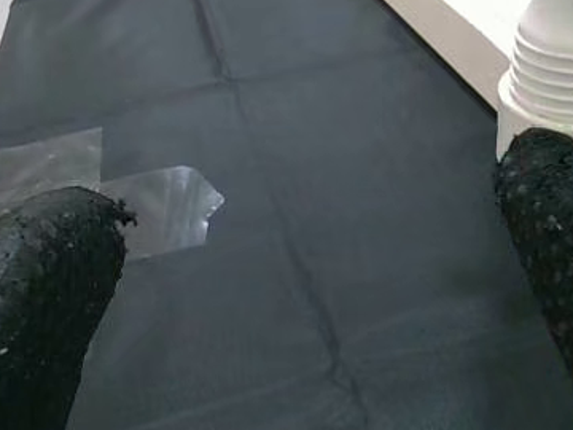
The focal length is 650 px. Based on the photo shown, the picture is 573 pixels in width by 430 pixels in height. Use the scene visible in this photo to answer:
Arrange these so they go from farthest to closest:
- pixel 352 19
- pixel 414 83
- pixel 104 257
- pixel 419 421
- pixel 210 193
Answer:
1. pixel 352 19
2. pixel 414 83
3. pixel 210 193
4. pixel 419 421
5. pixel 104 257

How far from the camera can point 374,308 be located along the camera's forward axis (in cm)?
23.9

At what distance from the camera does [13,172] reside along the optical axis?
324mm

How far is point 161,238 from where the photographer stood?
0.28 metres

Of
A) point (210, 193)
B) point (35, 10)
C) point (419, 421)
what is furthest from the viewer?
point (35, 10)

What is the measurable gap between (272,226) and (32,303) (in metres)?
0.21

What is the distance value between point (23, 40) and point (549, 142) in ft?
1.42

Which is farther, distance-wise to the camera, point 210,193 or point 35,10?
point 35,10

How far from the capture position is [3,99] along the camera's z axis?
384 mm

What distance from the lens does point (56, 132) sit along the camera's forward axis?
1.148 ft

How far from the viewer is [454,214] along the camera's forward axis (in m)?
0.27

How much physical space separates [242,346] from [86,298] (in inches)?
5.93

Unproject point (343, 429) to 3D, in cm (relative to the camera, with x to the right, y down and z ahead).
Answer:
(1.7, 6.5, 20.6)

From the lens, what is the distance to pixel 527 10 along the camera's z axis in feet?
0.82

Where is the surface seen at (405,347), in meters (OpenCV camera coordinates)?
(0.040, 0.044, 0.225)

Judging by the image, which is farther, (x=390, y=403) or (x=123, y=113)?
(x=123, y=113)

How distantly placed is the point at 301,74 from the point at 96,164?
0.13 meters

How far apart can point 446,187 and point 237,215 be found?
0.300ft

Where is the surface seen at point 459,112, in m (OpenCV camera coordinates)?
(0.087, -0.052, 0.326)

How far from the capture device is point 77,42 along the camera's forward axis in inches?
17.10

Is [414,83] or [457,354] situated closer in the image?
[457,354]

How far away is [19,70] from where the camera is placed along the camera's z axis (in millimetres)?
409

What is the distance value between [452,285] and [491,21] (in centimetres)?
15.6
